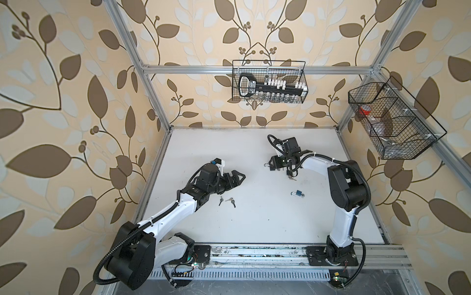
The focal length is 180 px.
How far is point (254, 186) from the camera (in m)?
0.972
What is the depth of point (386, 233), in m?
0.853
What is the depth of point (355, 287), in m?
0.687
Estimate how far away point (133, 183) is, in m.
0.896
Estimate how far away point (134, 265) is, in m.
0.405
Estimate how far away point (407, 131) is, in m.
0.714
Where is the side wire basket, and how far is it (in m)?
(399, 128), 0.743 m
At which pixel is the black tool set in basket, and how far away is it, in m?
(248, 85), 0.860 m
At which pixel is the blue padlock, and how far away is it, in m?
(297, 193), 0.929 m
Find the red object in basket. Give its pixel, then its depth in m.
(364, 109), 0.888 m
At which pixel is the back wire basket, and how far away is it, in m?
(267, 81), 0.835 m
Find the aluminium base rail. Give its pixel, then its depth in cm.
(229, 261), 74.3 cm
